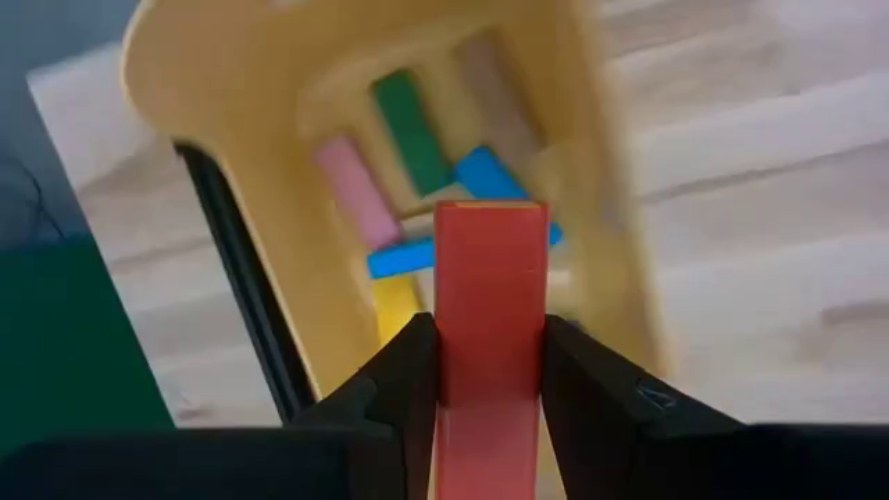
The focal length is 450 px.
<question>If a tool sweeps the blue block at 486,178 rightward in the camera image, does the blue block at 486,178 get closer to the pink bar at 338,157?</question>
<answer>no</answer>
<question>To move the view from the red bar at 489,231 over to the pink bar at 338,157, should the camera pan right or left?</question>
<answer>left</answer>
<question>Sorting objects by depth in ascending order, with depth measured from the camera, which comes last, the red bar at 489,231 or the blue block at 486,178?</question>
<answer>the blue block</answer>
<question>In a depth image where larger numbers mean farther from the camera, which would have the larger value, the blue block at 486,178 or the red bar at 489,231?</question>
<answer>the blue block</answer>
